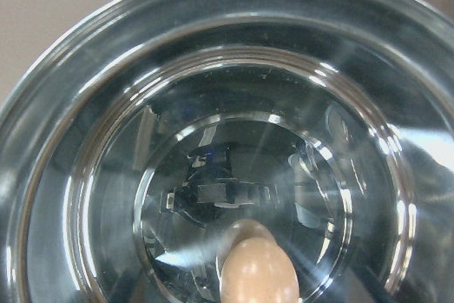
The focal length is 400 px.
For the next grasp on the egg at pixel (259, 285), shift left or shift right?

Right.

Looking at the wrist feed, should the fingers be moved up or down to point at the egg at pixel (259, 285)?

Down.

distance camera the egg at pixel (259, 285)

21.1 cm.

